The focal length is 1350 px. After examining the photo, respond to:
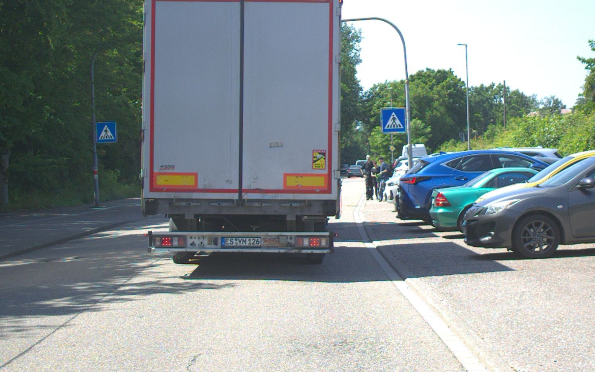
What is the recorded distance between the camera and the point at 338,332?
12.3 m

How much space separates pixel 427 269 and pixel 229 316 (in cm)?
640

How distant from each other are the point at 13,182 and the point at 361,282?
3137 centimetres

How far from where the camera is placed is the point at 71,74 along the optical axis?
52719 millimetres

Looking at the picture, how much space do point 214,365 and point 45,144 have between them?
42.1 meters

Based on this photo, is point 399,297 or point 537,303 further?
point 399,297

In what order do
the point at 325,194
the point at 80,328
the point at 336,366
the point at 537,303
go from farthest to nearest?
the point at 325,194, the point at 537,303, the point at 80,328, the point at 336,366

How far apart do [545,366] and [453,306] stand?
14.5 ft

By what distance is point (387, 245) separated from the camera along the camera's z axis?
26971 millimetres

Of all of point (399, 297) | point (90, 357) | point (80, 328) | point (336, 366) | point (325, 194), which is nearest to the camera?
point (336, 366)

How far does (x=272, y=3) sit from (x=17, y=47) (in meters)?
27.2

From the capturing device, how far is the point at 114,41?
181 feet

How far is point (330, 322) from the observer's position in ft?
43.0

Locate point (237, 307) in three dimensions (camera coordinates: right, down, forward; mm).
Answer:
(-651, 1316, 14760)

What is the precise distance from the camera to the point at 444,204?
85.7ft

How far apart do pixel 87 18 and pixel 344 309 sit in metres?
33.1

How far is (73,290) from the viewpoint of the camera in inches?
682

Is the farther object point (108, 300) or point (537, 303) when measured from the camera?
point (108, 300)

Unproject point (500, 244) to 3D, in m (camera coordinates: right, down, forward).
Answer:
(2.85, 0.81, 18.94)

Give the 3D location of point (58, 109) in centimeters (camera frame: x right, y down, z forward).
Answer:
(-834, -265, 4699)

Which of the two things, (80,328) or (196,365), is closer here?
(196,365)

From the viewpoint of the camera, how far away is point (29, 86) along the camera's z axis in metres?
40.8

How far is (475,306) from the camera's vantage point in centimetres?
1403
